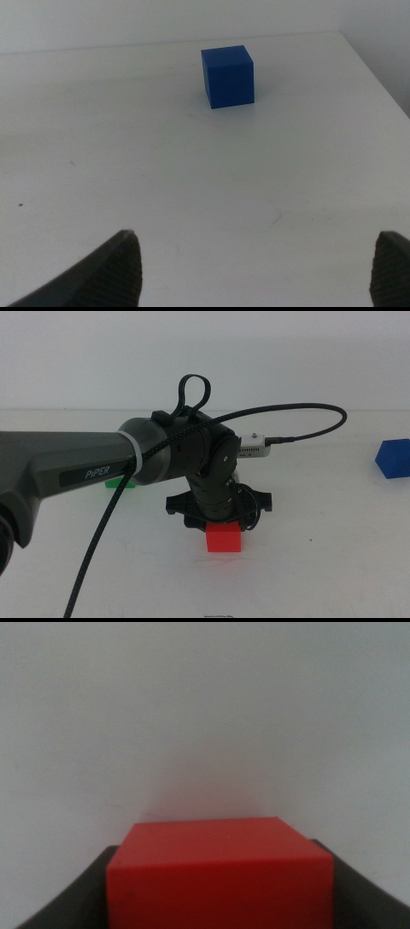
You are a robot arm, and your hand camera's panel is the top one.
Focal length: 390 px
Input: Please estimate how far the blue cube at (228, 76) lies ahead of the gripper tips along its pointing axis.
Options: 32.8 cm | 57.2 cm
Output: 32.8 cm
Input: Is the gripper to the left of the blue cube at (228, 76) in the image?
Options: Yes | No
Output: No
